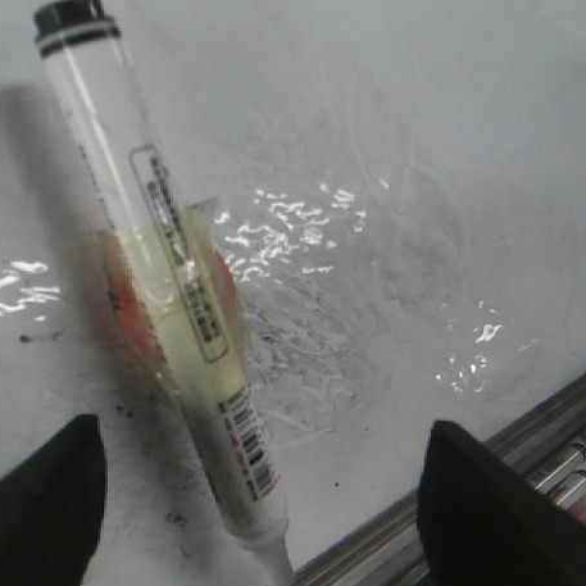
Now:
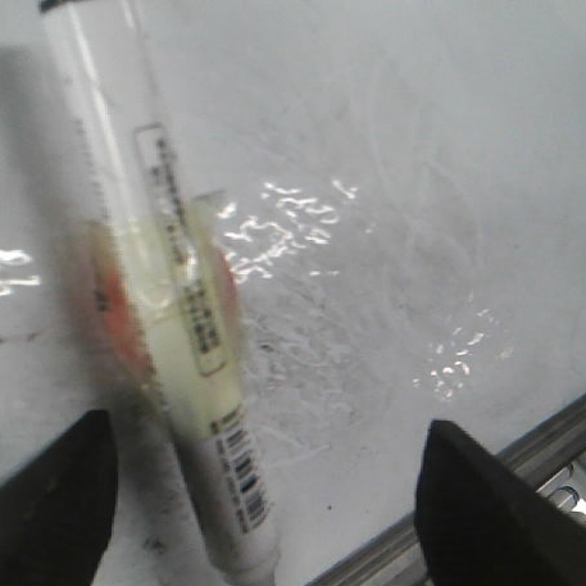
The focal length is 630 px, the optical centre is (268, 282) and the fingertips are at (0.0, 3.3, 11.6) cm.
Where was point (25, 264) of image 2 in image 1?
[45, 272]
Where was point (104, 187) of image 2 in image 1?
[108, 202]
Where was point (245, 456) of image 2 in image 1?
[251, 433]
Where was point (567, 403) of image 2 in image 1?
[566, 383]
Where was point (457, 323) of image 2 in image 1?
[449, 311]
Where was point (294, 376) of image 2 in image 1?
[295, 364]
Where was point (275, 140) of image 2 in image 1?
[261, 151]
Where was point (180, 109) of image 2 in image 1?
[171, 129]
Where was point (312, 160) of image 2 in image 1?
[298, 167]
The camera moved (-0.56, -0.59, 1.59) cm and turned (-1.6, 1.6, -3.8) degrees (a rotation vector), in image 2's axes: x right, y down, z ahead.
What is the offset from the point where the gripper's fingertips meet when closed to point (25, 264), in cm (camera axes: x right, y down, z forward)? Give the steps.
In image 1: (45, 272)
Lens distortion: small
With the camera's turn undone = (45, 272) rotated by (1.6, -1.6, 3.8) degrees = (26, 239)
Disparity in y = 239 - 264 = -25 px
Pixels from centre = 239 - 282 = -43 px
Depth = (focal length × move down - pixels from centre × move ahead) / disparity = (630 × (-0.59) - (-43) × 1.59) / (-25) = (-371.7 - (-68.37)) / (-25) = -303.33 / (-25) = 12.1 cm
Right of the camera = (x - centre x) × depth / focal length = (25 - 268) × 12.1 / 630 = -4.7 cm
Down from the camera = (y - centre y) × depth / focal length = (264 - 282) × 12.1 / 630 = -0.3 cm
From the fingertips = (right, down, depth) - fingertips = (-4.7, -0.3, 12.1) - (0.0, 3.3, 11.6) = (-4.7, -3.6, 0.5) cm
Between the fingers? no
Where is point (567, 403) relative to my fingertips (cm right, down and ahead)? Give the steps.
In image 1: (566, 383)
Lens distortion: small
With the camera's turn undone = (566, 383) rotated by (1.6, -1.6, 3.8) degrees = (537, 382)
Disparity in x = 537 - 567 = -30 px
Pixels from centre = 537 - 268 = 269 px
Depth = (focal length × move right - pixels from centre × move ahead) / disparity = (630 × (-0.56) - 269 × 1.59) / (-30) = (-352.8 - 427.71) / (-30) = -780.51 / (-30) = 26.0 cm
Right of the camera ≈ 12.2 cm
Down from the camera ≈ 4.9 cm
From the fingertips = (right, down, depth) - fingertips = (12.2, 4.9, 26.0) - (0.0, 3.3, 11.6) = (12.2, 1.6, 14.4) cm
Between the fingers? no
